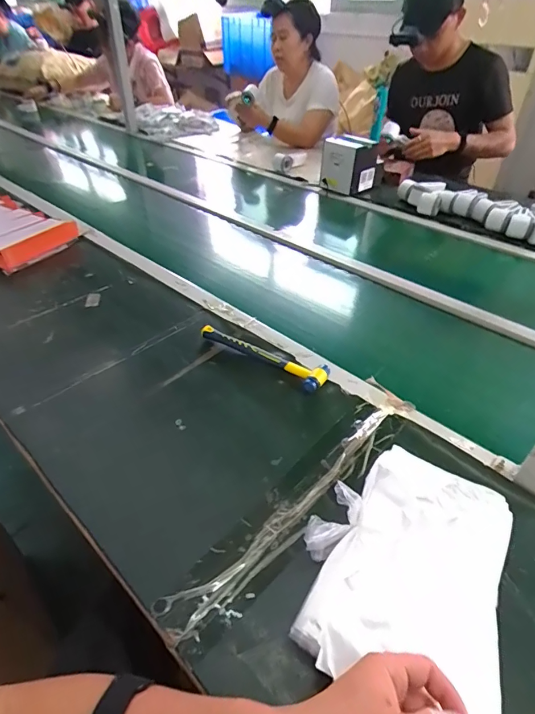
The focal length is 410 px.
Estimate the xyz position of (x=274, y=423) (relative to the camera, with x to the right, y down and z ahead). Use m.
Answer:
(0.010, 0.100, 0.620)

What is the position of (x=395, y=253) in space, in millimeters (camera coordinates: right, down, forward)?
(650, -526, 2087)

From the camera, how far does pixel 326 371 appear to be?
67.6 cm

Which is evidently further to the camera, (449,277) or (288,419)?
(449,277)

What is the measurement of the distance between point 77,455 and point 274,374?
317 millimetres

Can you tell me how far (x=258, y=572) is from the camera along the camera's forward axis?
1.490 feet

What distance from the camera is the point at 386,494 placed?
1.470ft

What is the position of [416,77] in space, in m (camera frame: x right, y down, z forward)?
(0.540, -1.015, 1.496)

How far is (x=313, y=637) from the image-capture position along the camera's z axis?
38.0 centimetres

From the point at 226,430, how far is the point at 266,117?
1852mm

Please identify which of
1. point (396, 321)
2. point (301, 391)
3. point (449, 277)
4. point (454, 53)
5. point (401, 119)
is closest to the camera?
point (301, 391)

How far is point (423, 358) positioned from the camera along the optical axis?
1009 mm

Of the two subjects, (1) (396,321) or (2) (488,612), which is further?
(1) (396,321)

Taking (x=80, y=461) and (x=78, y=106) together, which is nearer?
(x=80, y=461)

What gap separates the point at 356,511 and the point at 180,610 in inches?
8.35

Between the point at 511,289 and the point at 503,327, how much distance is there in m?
1.027

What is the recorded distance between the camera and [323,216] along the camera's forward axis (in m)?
1.396

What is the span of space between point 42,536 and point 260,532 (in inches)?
43.75

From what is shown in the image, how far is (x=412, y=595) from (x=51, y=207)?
1.343 m

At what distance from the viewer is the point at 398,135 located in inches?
58.19

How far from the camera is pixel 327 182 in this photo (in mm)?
1298

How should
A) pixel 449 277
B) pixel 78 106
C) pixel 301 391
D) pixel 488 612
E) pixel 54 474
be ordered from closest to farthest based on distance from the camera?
pixel 488 612 → pixel 54 474 → pixel 301 391 → pixel 449 277 → pixel 78 106

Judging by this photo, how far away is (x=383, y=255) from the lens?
2.145 metres
